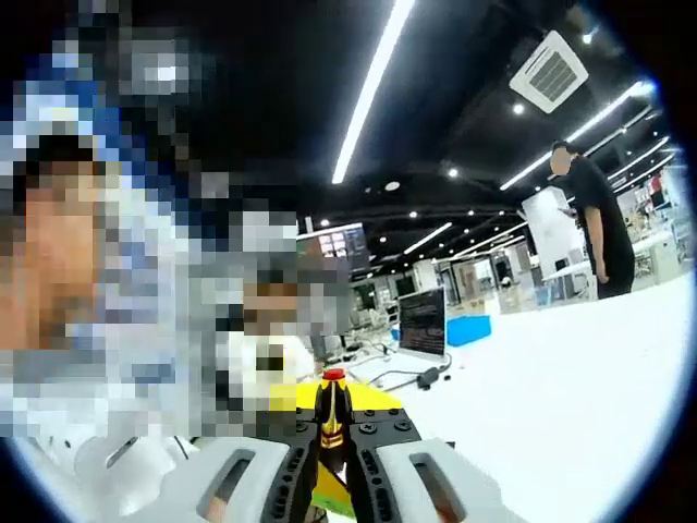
is point (380, 208) closer than 2.7 m to the camera
no
For the log: distance between point (436, 184) and point (392, 350) (meters)?
3.43 m
What depth does the camera see point (505, 363) at (meters)?
0.48 m
